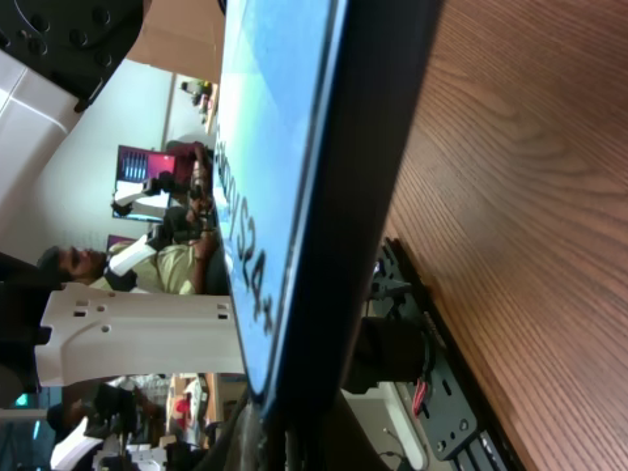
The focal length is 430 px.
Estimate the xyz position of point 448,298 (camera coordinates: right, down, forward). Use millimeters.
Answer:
(140, 66, 446)

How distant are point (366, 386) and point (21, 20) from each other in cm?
37.0

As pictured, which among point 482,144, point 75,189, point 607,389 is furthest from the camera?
point 75,189

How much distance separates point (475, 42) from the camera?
0.470 metres

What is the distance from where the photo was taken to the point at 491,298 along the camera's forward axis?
0.394 meters

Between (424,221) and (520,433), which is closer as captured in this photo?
(520,433)

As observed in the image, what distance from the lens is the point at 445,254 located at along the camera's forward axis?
1.512 feet

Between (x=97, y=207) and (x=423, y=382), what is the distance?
3.708 m

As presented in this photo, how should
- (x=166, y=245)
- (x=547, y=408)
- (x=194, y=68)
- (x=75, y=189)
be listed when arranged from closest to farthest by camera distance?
(x=547, y=408)
(x=194, y=68)
(x=166, y=245)
(x=75, y=189)

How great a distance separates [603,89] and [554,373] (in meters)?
0.220

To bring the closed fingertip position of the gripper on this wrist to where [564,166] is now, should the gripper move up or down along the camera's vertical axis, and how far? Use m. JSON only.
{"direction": "up", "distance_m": 0.090}

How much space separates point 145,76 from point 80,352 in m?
3.644

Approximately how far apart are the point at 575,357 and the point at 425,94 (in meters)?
0.359

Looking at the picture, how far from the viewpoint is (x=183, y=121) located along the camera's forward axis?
3.575m

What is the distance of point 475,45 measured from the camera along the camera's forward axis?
18.46 inches

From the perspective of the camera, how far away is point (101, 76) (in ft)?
0.646

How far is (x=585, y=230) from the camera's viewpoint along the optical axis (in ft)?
1.052

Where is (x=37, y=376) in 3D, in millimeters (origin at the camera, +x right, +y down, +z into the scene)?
(-198, 101, 298)

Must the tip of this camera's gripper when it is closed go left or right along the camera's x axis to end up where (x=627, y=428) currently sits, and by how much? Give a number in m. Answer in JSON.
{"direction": "right", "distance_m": 0.204}

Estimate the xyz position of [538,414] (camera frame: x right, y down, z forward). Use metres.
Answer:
(0.176, 0.140, 0.334)

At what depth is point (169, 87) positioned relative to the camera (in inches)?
137.72

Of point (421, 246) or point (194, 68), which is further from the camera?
point (194, 68)

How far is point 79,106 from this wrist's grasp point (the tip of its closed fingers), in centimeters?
18.7

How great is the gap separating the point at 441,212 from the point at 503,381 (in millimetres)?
189

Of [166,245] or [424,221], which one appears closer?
[424,221]

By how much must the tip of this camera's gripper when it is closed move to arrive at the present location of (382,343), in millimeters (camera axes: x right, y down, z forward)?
(67, 69, 312)

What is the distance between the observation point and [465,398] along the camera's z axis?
0.375 metres
